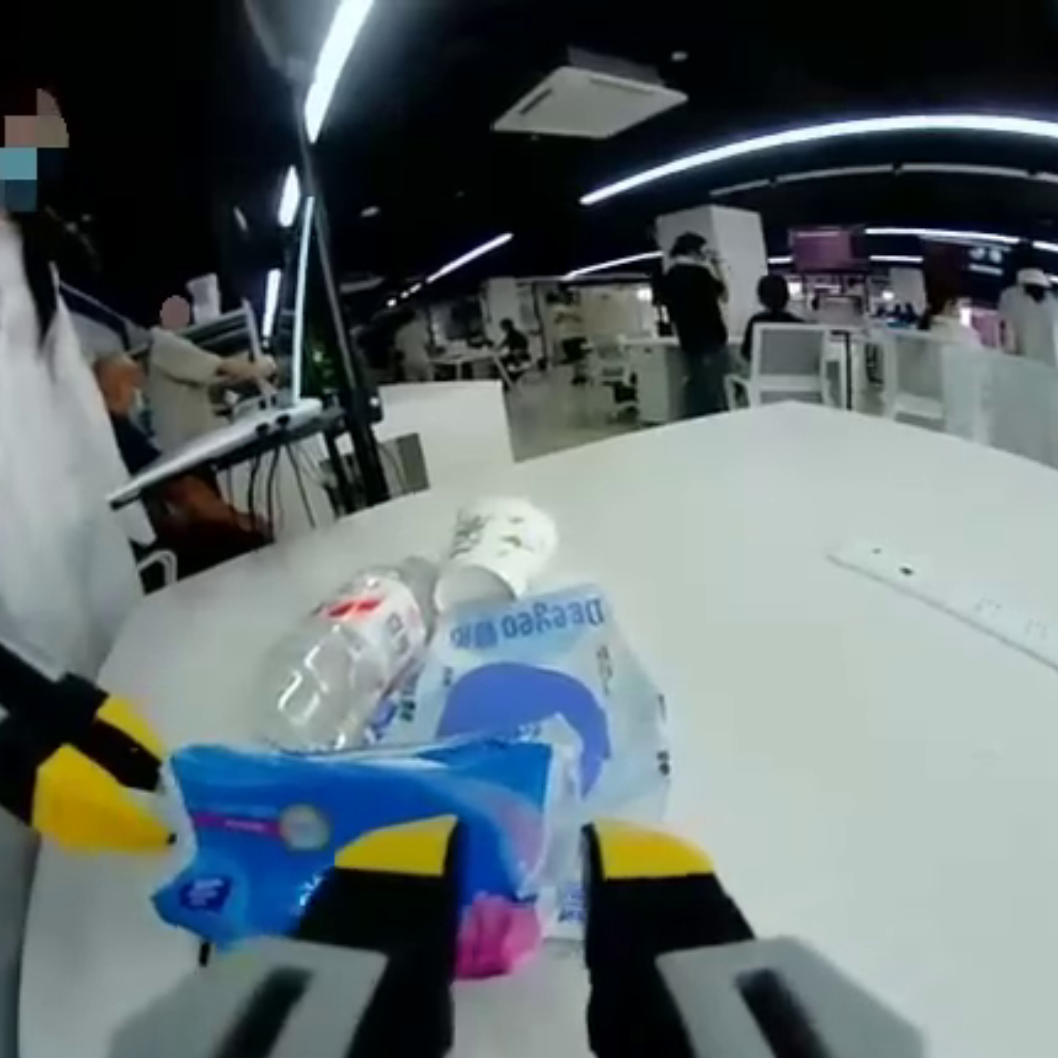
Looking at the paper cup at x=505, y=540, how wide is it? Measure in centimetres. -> It measures about 5.6 cm.
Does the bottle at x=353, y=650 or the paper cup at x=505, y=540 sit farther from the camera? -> The paper cup is deeper.
